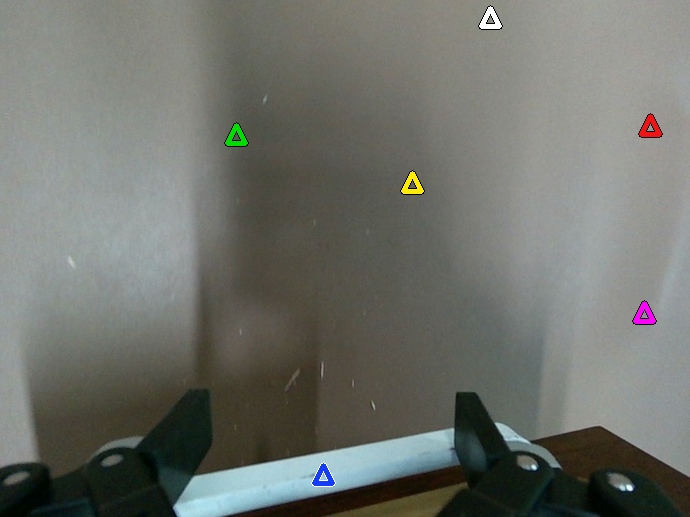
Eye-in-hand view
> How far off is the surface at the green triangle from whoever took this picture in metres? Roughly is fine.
roughly 0.25 m
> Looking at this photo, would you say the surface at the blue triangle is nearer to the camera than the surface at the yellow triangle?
yes
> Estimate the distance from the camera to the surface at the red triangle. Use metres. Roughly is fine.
roughly 0.34 m
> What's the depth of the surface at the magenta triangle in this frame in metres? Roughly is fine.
roughly 0.37 m
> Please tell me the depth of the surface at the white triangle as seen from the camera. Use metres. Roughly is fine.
roughly 0.28 m
